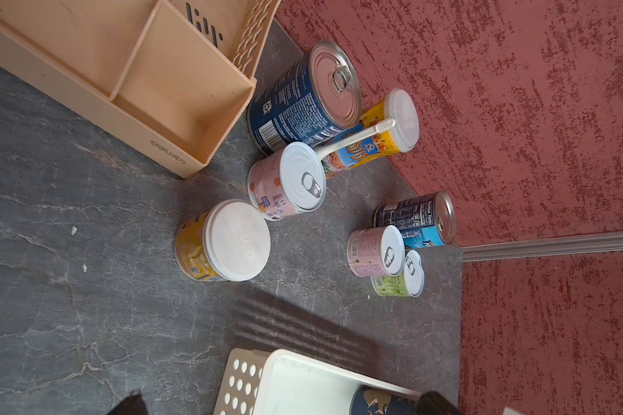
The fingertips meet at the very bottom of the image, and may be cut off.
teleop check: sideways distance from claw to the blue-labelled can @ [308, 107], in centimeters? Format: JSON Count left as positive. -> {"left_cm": -2.8}
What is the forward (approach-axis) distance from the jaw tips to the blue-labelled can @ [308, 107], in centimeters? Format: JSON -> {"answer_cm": 25.7}
